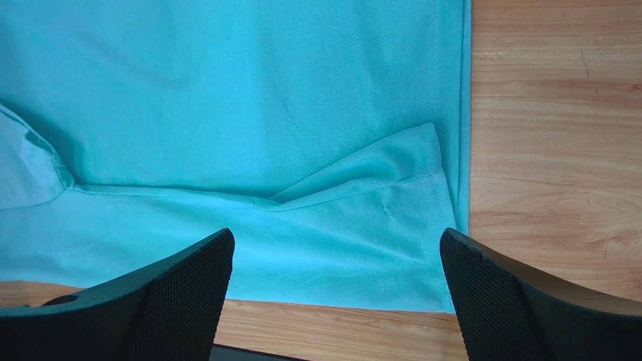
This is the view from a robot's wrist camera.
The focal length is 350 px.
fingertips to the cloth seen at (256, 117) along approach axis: 5.6 in.
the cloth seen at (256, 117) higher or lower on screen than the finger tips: Higher.
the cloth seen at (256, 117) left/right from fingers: Left by 2.6 in.
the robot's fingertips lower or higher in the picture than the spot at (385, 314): Higher.
